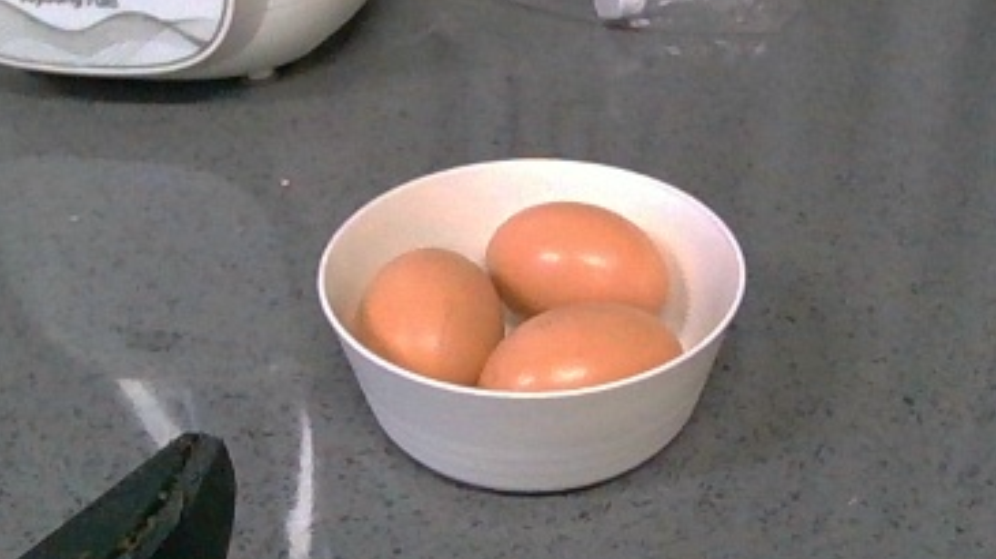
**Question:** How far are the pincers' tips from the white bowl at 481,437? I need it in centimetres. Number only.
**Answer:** 17

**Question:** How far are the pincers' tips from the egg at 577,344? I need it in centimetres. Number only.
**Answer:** 17

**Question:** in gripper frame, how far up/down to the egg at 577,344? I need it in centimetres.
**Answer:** 9 down

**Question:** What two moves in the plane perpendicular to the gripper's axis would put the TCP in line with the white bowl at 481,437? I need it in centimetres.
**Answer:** 3 left / 11 down

